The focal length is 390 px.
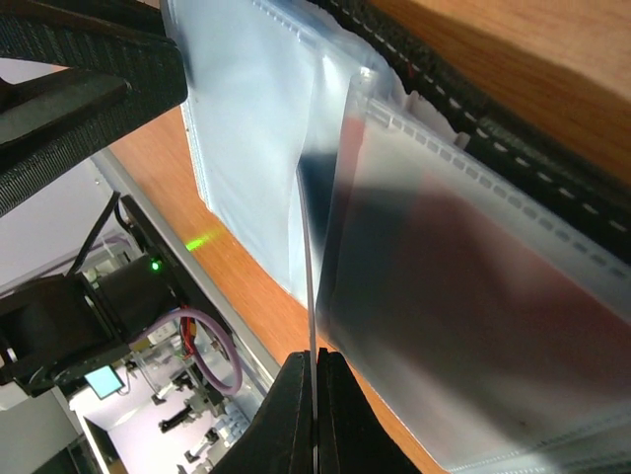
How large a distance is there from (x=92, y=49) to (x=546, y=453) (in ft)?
0.42

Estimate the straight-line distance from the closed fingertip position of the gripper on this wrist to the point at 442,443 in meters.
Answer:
0.04

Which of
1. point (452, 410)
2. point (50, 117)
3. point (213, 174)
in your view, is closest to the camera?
point (452, 410)

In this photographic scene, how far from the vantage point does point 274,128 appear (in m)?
0.09

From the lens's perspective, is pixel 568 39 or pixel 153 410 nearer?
pixel 568 39

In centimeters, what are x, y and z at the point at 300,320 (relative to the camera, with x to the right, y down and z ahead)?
(-0.6, 3.8, 17.3)

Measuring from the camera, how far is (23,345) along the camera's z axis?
0.29 meters

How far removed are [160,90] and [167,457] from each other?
3.79 metres

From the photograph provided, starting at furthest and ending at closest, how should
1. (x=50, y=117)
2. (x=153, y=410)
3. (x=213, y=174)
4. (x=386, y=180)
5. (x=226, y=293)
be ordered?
(x=153, y=410) → (x=226, y=293) → (x=213, y=174) → (x=50, y=117) → (x=386, y=180)

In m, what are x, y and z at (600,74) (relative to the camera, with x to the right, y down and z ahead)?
(0.033, -0.018, 0.043)

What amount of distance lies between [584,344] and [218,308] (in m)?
0.29

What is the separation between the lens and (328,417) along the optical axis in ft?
0.22

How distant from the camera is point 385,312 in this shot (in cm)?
9.0

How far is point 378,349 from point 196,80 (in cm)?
8.8

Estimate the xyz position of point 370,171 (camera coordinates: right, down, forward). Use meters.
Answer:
(0.010, -0.011, 0.067)

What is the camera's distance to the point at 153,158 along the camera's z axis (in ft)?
0.80

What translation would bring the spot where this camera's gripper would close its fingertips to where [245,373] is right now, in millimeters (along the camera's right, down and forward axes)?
(-62, 95, 262)

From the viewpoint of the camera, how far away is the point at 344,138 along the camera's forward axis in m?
0.07

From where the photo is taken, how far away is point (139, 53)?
0.09 m

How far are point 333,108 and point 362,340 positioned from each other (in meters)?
0.06

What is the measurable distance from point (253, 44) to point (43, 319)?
32.1cm

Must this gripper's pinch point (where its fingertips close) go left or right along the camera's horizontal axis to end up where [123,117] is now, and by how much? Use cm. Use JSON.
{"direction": "left", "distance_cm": 5.1}

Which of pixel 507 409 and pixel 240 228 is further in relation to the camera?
pixel 240 228

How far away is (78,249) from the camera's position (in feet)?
2.21

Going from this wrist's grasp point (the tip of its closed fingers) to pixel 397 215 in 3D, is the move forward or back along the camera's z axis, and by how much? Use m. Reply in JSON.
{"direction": "back", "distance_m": 0.028}

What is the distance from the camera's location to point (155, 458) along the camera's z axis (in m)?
3.21
